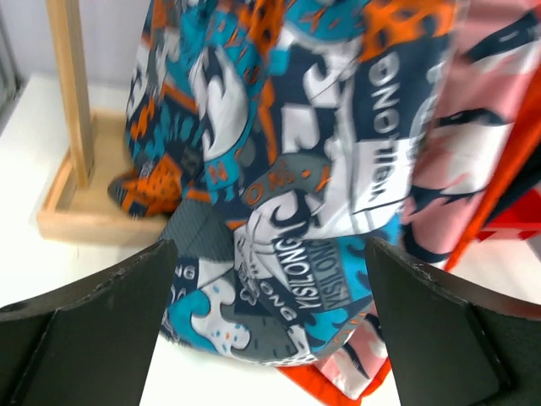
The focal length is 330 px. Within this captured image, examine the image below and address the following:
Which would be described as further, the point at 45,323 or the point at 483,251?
the point at 483,251

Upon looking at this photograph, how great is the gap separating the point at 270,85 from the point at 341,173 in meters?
0.081

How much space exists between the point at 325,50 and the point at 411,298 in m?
0.166

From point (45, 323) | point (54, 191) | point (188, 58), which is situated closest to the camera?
point (45, 323)

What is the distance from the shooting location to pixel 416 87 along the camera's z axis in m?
0.189

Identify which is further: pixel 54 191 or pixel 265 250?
pixel 54 191

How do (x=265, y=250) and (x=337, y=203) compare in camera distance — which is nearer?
(x=337, y=203)

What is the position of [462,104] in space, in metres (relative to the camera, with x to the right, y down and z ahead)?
(0.150, -0.079, 0.263)

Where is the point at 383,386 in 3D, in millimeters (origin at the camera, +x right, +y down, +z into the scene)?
(150, 257, 455)

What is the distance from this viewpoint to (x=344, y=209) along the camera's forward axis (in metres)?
0.229

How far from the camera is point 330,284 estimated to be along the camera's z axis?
0.891 ft

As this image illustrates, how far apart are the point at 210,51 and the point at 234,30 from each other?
0.029 meters

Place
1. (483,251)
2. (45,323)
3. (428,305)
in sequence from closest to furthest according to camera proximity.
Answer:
1. (45,323)
2. (428,305)
3. (483,251)

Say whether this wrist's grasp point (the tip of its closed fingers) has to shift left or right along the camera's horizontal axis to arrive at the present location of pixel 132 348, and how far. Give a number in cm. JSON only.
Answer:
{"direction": "left", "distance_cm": 4.3}

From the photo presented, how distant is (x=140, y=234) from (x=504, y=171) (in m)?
0.429

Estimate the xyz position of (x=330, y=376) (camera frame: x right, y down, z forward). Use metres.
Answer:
(0.072, 0.227, 0.427)

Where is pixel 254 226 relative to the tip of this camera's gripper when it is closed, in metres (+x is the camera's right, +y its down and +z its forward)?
(-0.016, 0.001, 0.127)

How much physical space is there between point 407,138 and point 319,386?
14.12 inches

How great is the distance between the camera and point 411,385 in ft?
0.330

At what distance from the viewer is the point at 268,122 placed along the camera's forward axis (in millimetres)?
245

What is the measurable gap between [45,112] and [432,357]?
69.3 centimetres

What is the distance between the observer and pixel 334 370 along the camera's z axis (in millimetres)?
431

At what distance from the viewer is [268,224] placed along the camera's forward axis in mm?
265

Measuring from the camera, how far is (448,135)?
275 mm

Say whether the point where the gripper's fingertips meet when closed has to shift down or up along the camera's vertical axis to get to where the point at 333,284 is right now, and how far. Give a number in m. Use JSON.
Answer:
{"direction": "down", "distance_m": 0.049}

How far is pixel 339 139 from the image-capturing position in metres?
0.217

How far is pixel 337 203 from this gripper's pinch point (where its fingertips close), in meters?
0.093
